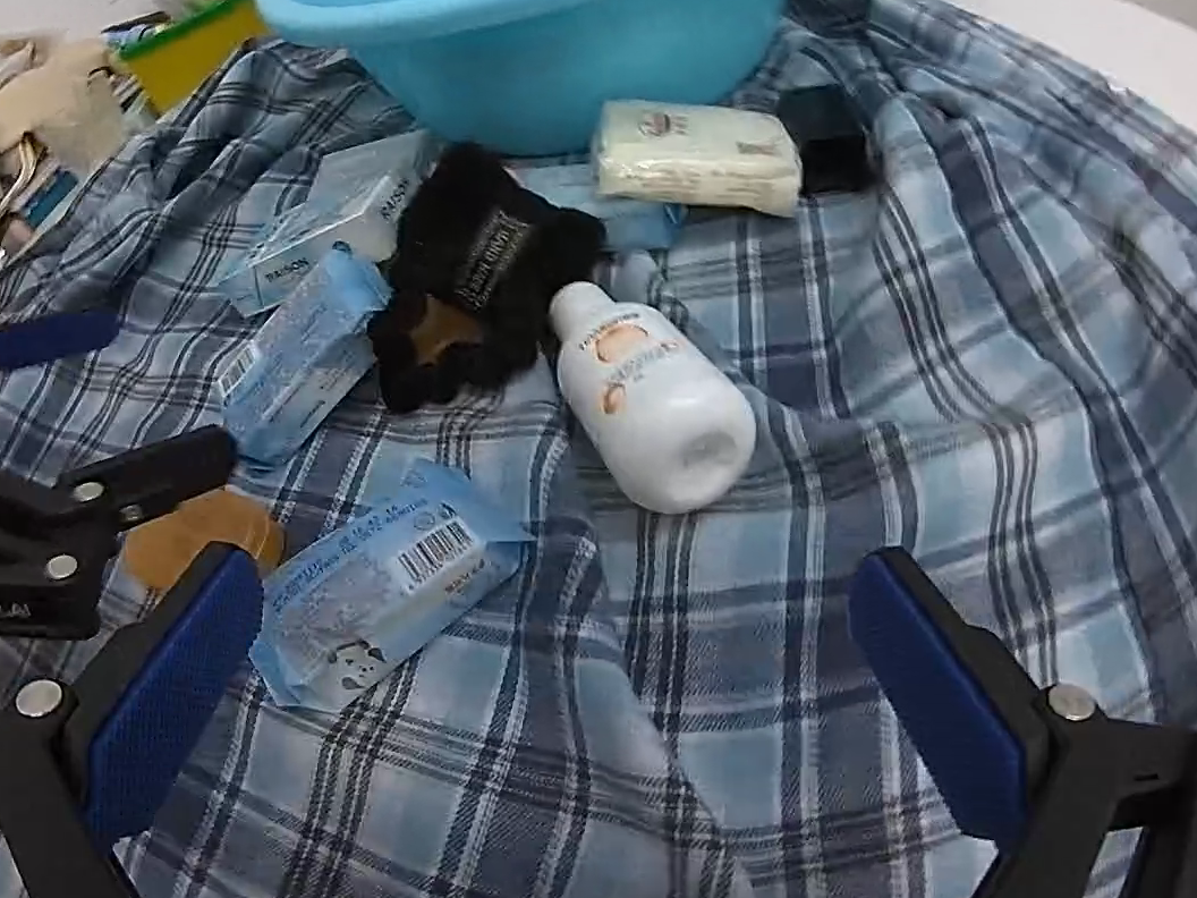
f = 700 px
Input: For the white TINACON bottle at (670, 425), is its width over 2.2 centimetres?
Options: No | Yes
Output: Yes
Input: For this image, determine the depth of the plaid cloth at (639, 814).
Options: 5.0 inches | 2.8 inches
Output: 5.0 inches
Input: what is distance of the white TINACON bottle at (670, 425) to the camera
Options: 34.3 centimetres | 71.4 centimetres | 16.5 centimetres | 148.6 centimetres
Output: 16.5 centimetres
